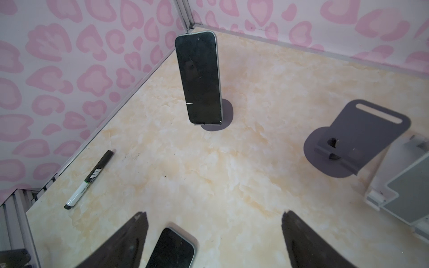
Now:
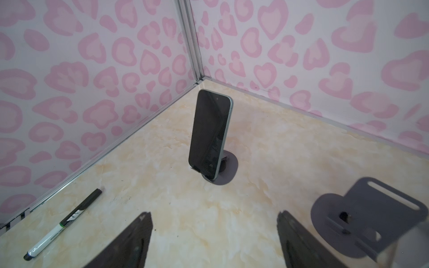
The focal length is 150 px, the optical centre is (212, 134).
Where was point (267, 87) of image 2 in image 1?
[263, 24]
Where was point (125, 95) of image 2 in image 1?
[114, 57]
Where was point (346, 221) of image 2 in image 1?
[334, 146]
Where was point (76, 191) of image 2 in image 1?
[91, 154]
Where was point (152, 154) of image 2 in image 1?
[152, 113]
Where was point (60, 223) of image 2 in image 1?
[85, 180]
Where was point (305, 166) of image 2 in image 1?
[301, 104]
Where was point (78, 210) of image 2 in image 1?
[96, 169]
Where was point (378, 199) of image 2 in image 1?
[364, 120]
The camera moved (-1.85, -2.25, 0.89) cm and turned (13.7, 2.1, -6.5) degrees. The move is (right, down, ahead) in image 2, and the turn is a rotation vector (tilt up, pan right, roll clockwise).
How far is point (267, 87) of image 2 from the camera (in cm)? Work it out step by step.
Same point in image 1: (263, 24)
Lens distortion: small, but non-square pixels can throw off triangulation
Estimated depth ≈ 47.0 cm
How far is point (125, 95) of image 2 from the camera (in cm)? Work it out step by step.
Same point in image 1: (114, 57)
Lens distortion: small, but non-square pixels can throw off triangulation
Estimated depth ≈ 48.5 cm
